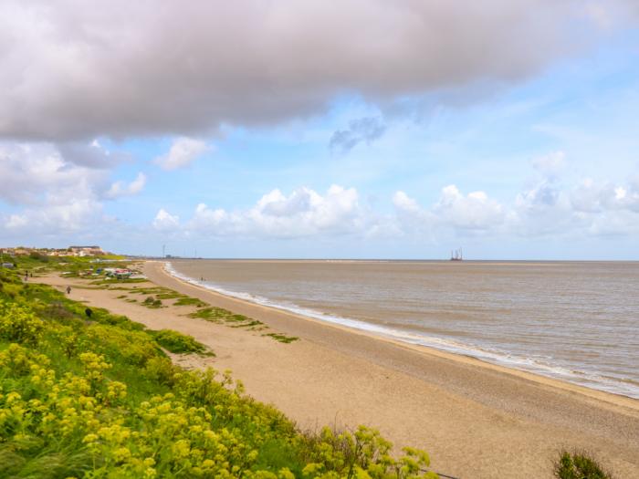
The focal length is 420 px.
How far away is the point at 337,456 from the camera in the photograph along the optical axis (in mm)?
6719

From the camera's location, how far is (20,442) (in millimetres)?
4395

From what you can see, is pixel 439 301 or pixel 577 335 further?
pixel 439 301

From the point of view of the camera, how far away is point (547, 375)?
19.7 meters

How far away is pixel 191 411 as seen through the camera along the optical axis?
591 cm

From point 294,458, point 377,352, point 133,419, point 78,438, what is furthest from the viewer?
point 377,352

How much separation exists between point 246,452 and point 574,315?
4214 cm

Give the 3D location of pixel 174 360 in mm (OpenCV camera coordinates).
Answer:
(-6433, 5398, 18656)

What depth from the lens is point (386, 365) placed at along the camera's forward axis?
68.2ft

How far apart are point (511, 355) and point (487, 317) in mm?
15665

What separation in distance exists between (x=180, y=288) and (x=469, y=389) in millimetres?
54896

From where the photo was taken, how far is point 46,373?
671 centimetres

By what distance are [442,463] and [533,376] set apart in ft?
36.8

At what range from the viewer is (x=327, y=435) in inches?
233

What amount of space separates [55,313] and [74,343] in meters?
9.72

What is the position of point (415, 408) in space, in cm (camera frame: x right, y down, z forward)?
(337, 590, 1466)

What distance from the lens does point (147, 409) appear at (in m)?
6.41

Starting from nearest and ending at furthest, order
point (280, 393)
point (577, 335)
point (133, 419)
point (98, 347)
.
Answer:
point (133, 419) < point (98, 347) < point (280, 393) < point (577, 335)

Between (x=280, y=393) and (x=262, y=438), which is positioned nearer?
(x=262, y=438)

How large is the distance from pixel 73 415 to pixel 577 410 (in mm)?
16471

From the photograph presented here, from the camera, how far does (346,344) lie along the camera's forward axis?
2556 cm

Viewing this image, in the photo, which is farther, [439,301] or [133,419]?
[439,301]

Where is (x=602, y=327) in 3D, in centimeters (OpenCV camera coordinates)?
(2227, 689, 3297)
